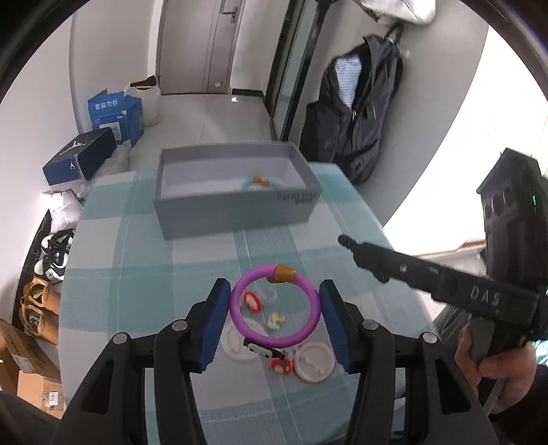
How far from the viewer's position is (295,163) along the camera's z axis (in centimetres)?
27.9

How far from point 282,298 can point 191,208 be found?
0.126 meters

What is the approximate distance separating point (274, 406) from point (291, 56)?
4.889 feet

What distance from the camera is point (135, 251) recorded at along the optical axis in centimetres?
19.7

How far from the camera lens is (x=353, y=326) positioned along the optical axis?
7.5 cm

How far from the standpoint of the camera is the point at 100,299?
0.152m

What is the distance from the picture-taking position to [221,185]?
282 mm

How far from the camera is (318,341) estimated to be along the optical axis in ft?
0.600

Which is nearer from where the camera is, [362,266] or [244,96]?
[362,266]

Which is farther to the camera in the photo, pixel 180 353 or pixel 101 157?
pixel 101 157

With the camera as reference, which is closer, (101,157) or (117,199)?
(117,199)

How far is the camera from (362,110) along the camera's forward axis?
0.385 meters

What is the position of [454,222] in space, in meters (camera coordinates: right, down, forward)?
(0.693, -0.043, 0.587)

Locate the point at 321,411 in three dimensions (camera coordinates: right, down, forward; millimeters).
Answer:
(43, 162, 138)

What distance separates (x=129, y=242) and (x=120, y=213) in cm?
5.2

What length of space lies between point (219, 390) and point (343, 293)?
0.162 meters

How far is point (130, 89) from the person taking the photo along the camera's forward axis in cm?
87.2

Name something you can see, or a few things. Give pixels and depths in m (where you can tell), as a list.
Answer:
- open grey cardboard box [236, 212]: 0.217 m
- small red charm [252, 301]: 0.181 m
- teal-and-white checked tablecloth [137, 274]: 0.182 m
- amber bead [285, 274]: 0.120 m
- pale blue ring bracelet [262, 183]
